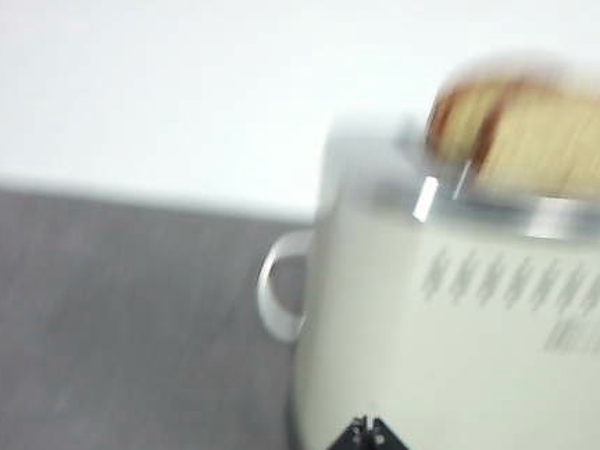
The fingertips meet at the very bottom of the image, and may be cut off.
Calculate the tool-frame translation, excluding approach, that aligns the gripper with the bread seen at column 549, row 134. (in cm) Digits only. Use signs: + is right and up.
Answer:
(9.1, 4.4)
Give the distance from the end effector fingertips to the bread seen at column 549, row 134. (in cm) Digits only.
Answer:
23.6
